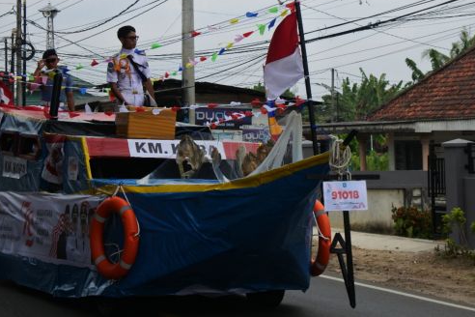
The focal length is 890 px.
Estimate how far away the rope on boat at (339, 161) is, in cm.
758.2
